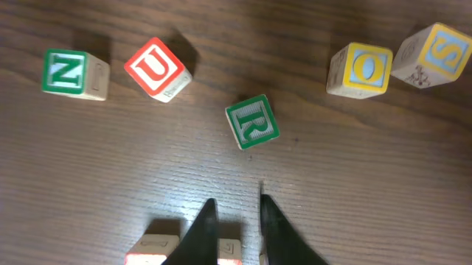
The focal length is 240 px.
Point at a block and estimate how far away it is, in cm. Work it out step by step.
Location: (155, 67)
Endpoints: (142, 86), (175, 56)
Size in pixels = √((175 − 142)² + (86 − 56)²) = 45 px
True size ≈ 3.0 cm
Depth = focal length × true size / size in pixels = 240 × 3.0 / 45 = 16.0 cm
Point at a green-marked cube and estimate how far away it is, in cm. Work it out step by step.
Location: (249, 115)
Endpoints: (244, 100), (260, 142)
Size in pixels = √((260 − 244)² + (142 − 100)²) = 45 px
True size ≈ 2.9 cm
Depth = focal length × true size / size in pixels = 240 × 2.9 / 45 = 15.5 cm
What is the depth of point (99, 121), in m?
0.188
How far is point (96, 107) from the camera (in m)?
0.188
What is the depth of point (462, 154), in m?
0.186
